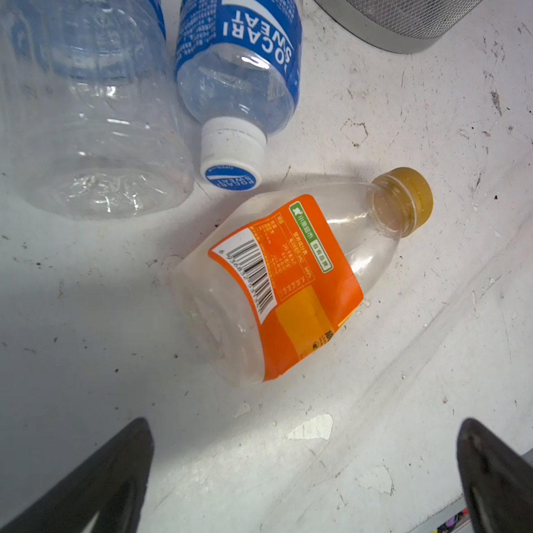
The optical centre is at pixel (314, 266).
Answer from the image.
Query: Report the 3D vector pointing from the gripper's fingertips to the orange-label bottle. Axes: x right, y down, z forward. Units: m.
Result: (-0.012, -0.054, 0.066)
